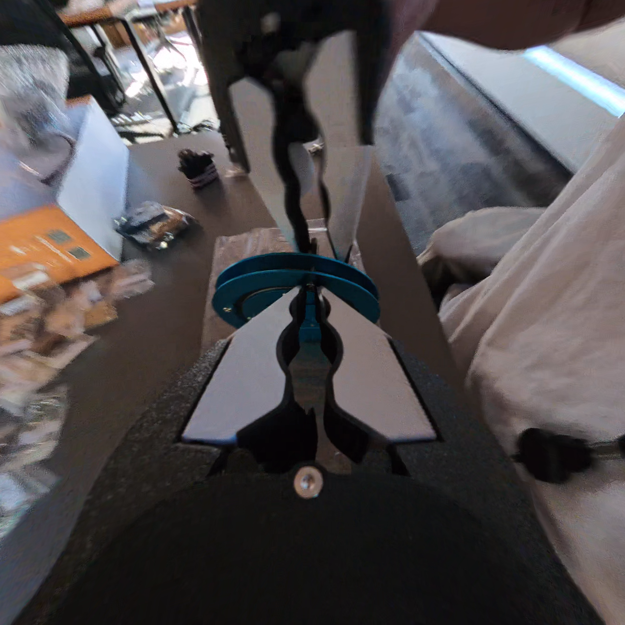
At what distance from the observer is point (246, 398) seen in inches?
2.86

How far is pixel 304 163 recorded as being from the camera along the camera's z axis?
17.5cm

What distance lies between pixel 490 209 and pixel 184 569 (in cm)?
53.4

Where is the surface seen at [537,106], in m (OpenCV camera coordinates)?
(1.291, -1.180, 1.503)

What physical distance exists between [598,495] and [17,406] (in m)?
0.429

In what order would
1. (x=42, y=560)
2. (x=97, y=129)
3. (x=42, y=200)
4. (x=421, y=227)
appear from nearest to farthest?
1. (x=42, y=560)
2. (x=42, y=200)
3. (x=97, y=129)
4. (x=421, y=227)

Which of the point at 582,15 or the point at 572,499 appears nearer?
the point at 572,499

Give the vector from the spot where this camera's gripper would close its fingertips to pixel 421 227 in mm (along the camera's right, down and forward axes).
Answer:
(562, -426, 1204)

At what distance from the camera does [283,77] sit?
140 millimetres

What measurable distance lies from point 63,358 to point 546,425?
0.408 meters

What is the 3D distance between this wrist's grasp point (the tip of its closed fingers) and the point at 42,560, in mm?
264

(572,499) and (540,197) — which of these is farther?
(540,197)

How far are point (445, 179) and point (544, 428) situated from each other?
1.714 metres

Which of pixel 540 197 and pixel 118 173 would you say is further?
pixel 540 197

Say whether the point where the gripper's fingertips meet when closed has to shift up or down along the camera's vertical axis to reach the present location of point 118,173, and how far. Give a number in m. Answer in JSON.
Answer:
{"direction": "up", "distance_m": 0.208}

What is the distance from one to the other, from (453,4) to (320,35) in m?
0.150

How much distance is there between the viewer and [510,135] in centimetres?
168.4

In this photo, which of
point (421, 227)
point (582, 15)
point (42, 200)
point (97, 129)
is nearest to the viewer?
point (582, 15)

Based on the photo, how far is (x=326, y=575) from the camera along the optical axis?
0.133ft

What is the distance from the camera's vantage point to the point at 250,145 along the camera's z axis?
143 mm

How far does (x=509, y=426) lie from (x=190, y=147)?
0.611 meters

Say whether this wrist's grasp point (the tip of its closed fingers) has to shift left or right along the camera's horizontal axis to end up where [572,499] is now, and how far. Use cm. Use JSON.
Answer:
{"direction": "right", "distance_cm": 15.1}

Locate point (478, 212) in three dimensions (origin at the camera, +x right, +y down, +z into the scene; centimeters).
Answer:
(27.0, -16.2, 42.6)

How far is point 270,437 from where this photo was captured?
7.0 cm

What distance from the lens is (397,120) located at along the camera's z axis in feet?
6.418

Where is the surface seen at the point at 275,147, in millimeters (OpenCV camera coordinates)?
(-20, -88, 140)

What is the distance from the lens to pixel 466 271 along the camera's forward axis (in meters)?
0.405
